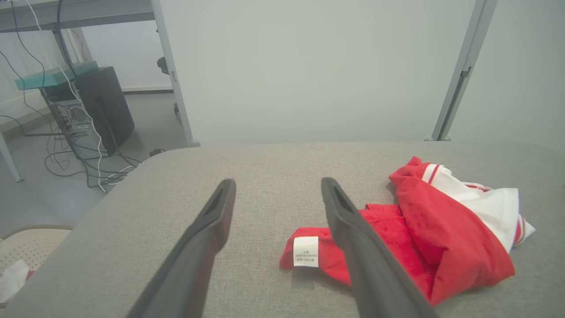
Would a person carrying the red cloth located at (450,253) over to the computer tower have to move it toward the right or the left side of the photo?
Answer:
Left
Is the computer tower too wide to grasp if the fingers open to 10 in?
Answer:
Yes
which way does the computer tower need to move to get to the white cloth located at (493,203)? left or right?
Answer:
Right
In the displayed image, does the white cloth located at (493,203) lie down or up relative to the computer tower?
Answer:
Down
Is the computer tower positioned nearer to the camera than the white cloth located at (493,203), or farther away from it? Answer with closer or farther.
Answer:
Farther
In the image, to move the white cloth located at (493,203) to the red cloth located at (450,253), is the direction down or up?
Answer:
Down
